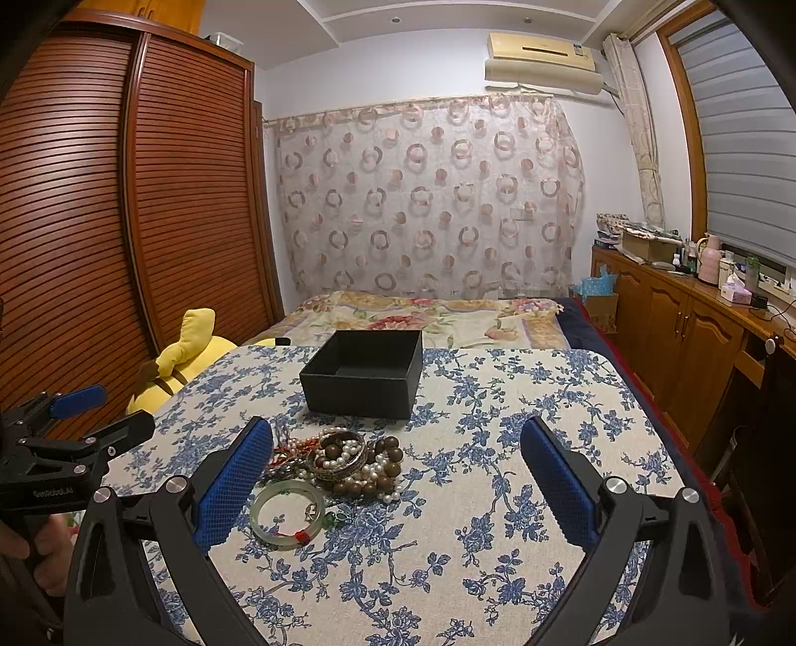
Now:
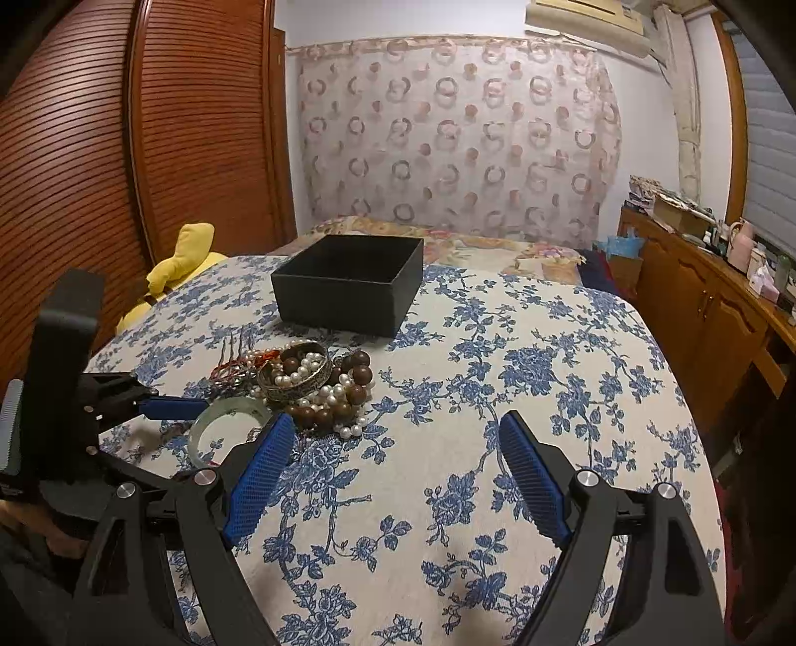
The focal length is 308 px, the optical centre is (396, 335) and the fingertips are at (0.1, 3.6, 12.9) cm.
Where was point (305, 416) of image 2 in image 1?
[353, 490]
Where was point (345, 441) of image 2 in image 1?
[388, 505]
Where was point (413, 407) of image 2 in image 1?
[435, 473]
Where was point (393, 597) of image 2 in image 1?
[447, 607]
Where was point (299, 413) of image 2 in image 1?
[348, 488]
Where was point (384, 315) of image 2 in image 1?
[400, 403]
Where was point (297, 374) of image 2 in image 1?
[341, 458]
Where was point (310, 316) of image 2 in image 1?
[334, 406]
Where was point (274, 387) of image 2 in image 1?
[324, 470]
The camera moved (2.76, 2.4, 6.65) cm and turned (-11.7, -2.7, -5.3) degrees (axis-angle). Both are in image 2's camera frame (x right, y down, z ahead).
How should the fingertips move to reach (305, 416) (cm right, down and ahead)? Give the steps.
Match in image 1: (353, 490)
Lens distortion: large, but it mostly cancels out here
Without the rotation = (353, 490) rotated by (11.7, 2.7, 5.3) degrees = (360, 414)
Shift in x = 360 - 305 = 55 px
Pixels from centre = 360 - 396 = -36 px
Depth = (focal length · move right - pixels from centre · move ahead) / shift = (308 · 2.76 - (-36) · 6.65) / 55 = (850.08 - (-239.4)) / 55 = 1089.48 / 55 = 19.8 cm
Right of the camera ≈ -6.2 cm
Down from the camera ≈ 5.5 cm
Offset = (right, down, depth) - fingertips = (-6.2, 5.5, 19.8) - (0.1, 3.6, 12.9) = (-6.3, 1.9, 6.9) cm
Between the fingers? no
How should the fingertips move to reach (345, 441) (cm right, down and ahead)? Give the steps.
Match in image 1: (388, 505)
Lens distortion: large, but it mostly cancels out here
Without the rotation = (388, 505) rotated by (11.7, 2.7, 5.3) degrees = (391, 430)
Shift in x = 391 - 345 = 46 px
Pixels from centre = 391 - 396 = -5 px
Depth = (focal length · move right - pixels from centre · move ahead) / shift = (308 · 2.76 - (-5) · 6.65) / 46 = (850.08 - (-33.25)) / 46 = 883.33 / 46 = 19.2 cm
Right of the camera ≈ -3.4 cm
Down from the camera ≈ 7.0 cm
Offset = (right, down, depth) - fingertips = (-3.4, 7.0, 19.2) - (0.1, 3.6, 12.9) = (-3.5, 3.4, 6.3) cm
Between the fingers? no
